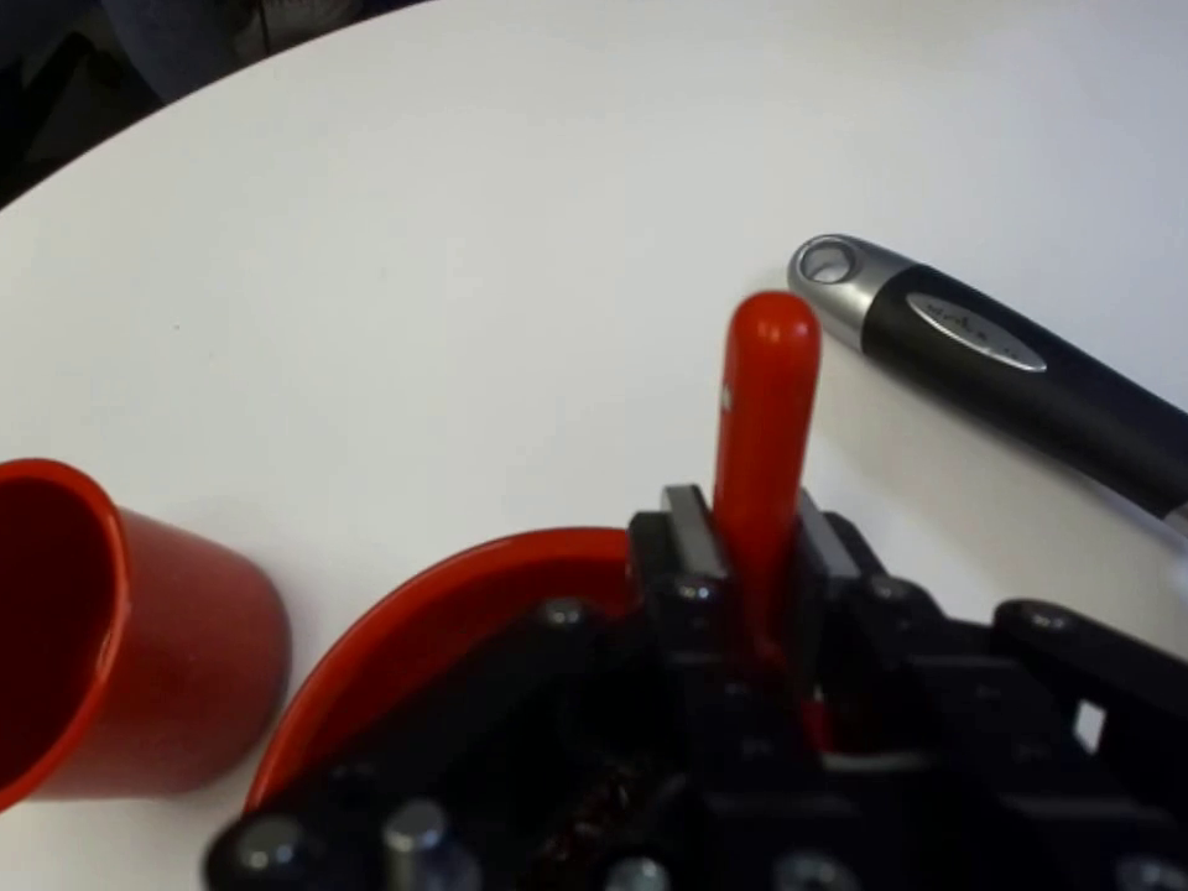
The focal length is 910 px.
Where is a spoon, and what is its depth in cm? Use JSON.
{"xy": [767, 395], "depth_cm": 13.7}
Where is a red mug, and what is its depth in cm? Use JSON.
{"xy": [194, 655], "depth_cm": 24.1}
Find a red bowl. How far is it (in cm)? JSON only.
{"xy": [442, 611], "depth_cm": 22.9}
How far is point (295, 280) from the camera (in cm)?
34.8
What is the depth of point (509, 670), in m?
0.109
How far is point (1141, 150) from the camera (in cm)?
25.7
